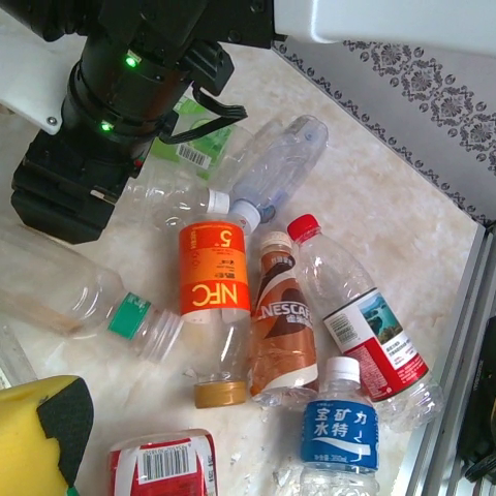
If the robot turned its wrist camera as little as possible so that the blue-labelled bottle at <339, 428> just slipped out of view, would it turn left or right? left
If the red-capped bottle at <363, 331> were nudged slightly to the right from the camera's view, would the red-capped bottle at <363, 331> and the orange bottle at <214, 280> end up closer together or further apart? further apart
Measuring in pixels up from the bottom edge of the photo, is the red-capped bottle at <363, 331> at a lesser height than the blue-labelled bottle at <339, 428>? no
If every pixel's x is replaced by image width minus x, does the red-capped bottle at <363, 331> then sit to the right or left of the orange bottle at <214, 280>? left
